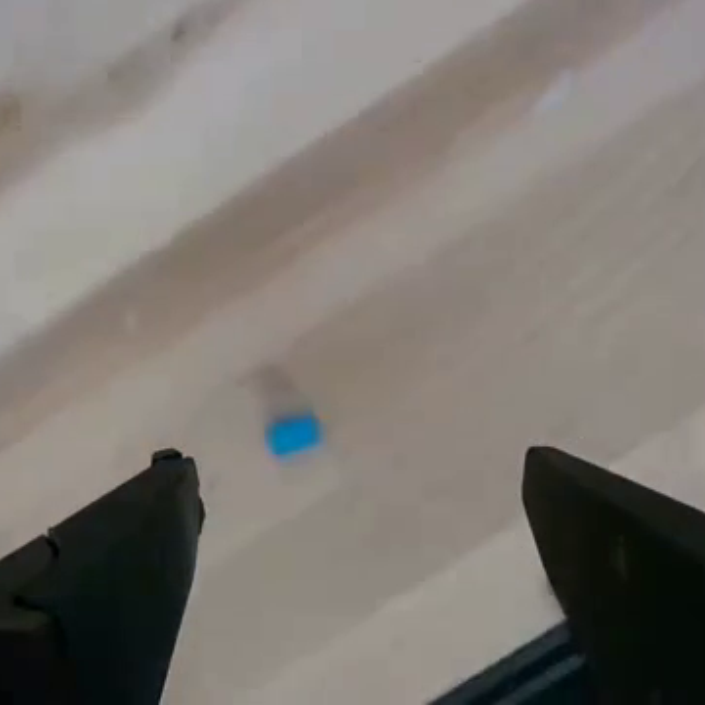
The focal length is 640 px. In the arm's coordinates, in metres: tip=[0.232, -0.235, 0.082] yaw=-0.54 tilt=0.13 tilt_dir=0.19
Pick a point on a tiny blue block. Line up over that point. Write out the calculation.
Tiny blue block: at (294, 435)
Spot straight below the gripper: (304, 343)
Offset right in the image ≈ -0.004 m
Offset up in the image ≈ -0.029 m
Image right, in the arm's axes = (cos(yaw), sin(yaw)) = (cos(-0.54), sin(-0.54)) = (0.858, -0.514)
Image up, in the arm's axes = (-sin(yaw), cos(yaw)) = (0.514, 0.858)
Move = offset right · image right + offset up · image up = -0.004 · (0.858, -0.514) + (-0.029) · (0.514, 0.858) = (-0.018, -0.023) m
Goal = tip + move = (0.232, -0.235) + (-0.018, -0.023) = (0.214, -0.258) m
Length of the move = √((-0.018)² + (-0.023)²) = 0.029 m
Already lined up (within 0.02 m)? 0.029 ≥ 0.02, so no
